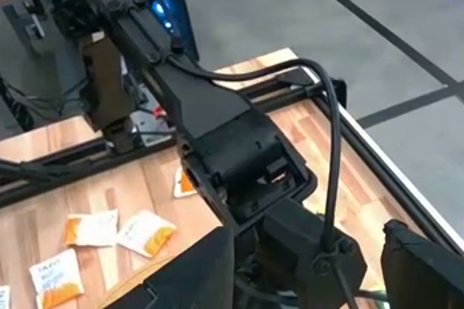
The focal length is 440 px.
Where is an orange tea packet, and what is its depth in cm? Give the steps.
Location: (56, 277)
Opposite edges: (36, 289), (78, 270)
Size in pixels = √((78 - 36)² + (289 - 270)²) = 46 px
Physical size ≈ 6.3 cm
Depth = focal length · physical size / size in pixels = 440 · 6.3 / 46 = 60.3 cm
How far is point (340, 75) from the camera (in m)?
2.344
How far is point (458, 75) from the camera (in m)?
2.255
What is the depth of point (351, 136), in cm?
77.0
